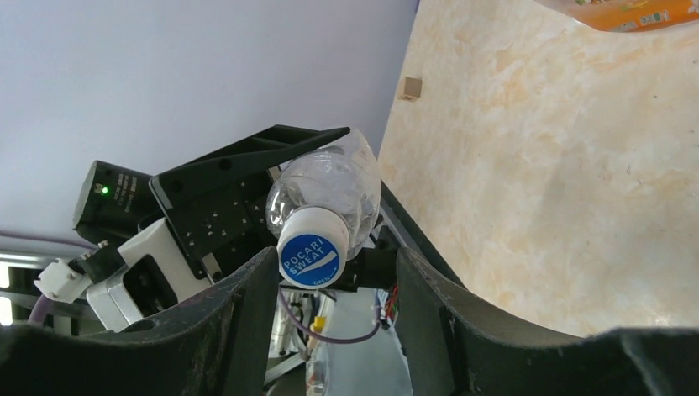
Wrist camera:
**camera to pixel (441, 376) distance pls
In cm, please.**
8.3 cm.

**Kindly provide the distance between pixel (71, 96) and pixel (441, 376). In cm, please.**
82.3 cm.

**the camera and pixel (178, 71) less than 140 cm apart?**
Yes.

